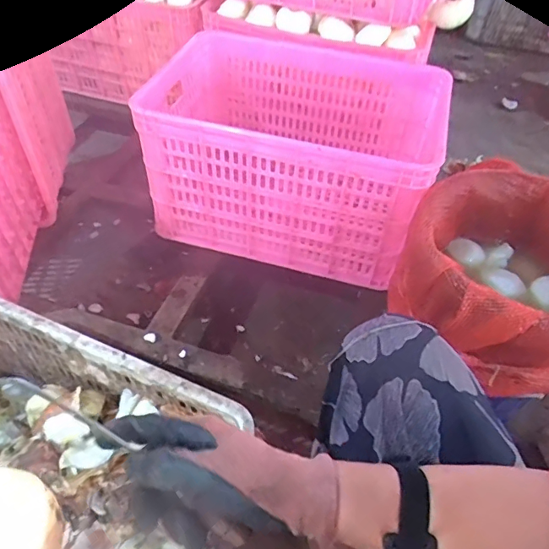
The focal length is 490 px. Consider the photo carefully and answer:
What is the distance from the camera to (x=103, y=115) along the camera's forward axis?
135.5cm

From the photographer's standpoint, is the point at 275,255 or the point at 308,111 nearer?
the point at 275,255

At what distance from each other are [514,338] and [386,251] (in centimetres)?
30.5

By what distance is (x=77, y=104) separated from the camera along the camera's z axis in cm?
134.7

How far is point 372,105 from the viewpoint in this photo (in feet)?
3.332

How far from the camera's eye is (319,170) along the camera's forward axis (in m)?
0.763

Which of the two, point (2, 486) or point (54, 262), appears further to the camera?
point (54, 262)

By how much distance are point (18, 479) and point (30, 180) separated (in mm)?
747

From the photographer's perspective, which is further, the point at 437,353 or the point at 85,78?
the point at 85,78

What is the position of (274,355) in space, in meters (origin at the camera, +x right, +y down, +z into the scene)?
(-0.001, 0.161, 0.970)

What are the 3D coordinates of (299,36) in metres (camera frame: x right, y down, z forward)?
(0.053, -0.503, 1.029)

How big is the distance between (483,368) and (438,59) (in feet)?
5.038

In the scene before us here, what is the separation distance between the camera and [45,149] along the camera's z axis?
944 mm

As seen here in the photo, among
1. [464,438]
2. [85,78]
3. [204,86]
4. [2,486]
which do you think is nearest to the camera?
[2,486]

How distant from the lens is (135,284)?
1.066 metres

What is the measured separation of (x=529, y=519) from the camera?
1.032 feet

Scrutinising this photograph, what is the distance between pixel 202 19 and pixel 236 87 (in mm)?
174

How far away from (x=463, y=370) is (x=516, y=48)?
200.9 centimetres

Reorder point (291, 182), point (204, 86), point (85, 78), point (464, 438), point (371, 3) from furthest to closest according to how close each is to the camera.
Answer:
1. point (85, 78)
2. point (204, 86)
3. point (371, 3)
4. point (291, 182)
5. point (464, 438)

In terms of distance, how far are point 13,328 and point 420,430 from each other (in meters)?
0.577

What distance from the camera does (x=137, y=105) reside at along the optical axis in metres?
0.778

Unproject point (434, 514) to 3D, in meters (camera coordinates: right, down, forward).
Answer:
(0.107, 0.161, 0.325)

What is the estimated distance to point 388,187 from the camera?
2.442ft
